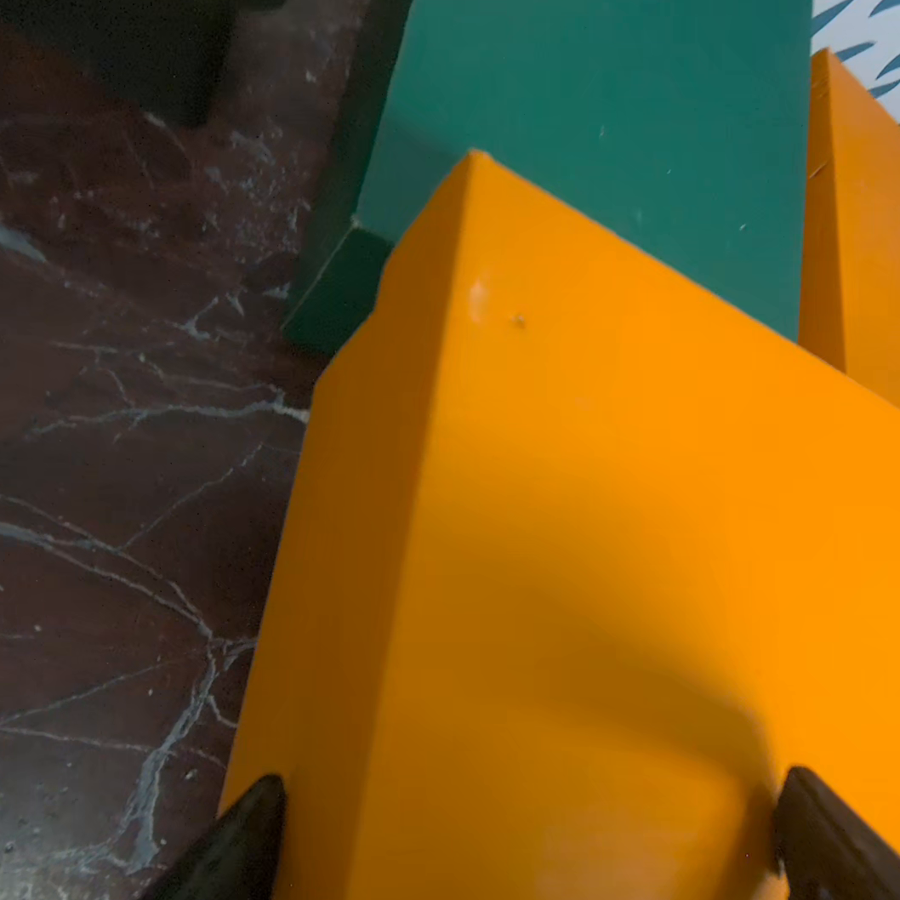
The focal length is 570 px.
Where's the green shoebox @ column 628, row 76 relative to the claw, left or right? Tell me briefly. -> From what I can see, right.
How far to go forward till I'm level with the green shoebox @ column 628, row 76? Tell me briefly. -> 24.9cm.
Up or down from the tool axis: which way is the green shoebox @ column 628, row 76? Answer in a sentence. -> It's up in the gripper's frame.
